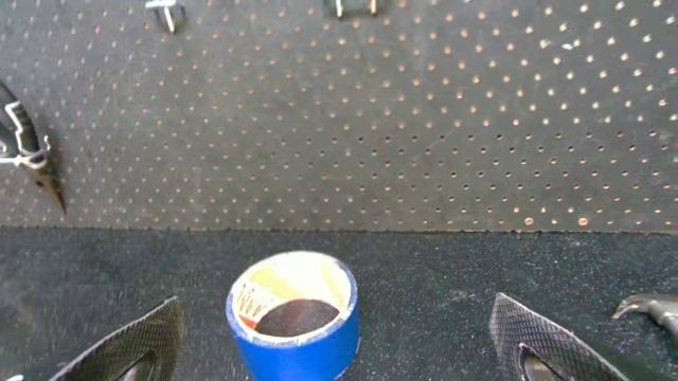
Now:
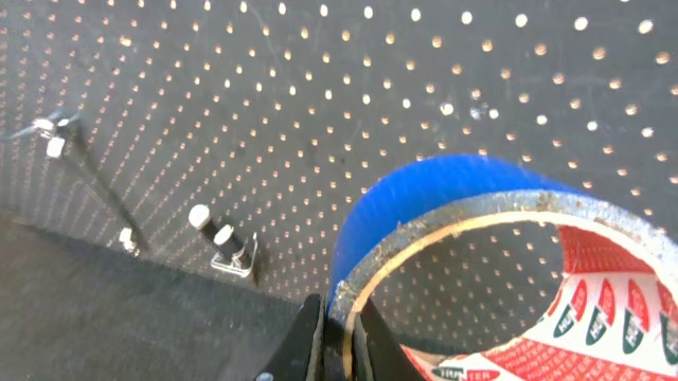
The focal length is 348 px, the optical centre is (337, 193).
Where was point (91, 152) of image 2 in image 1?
out of view
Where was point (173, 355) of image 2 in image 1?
out of view
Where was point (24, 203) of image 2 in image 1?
out of view
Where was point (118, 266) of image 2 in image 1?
out of view
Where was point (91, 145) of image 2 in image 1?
out of view
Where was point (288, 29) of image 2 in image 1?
out of view
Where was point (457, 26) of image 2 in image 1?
out of view
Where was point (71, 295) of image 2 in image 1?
out of view
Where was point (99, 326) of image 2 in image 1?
out of view
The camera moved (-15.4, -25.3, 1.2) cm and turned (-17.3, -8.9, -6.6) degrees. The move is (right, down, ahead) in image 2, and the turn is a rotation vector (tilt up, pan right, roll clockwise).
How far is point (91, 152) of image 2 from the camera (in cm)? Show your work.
In image 1: out of view, so can't triangulate
Depth by eye ≈ 37.2 cm
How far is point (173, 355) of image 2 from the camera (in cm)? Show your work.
In image 1: out of view, so can't triangulate
Depth by eye ≈ 40.4 cm
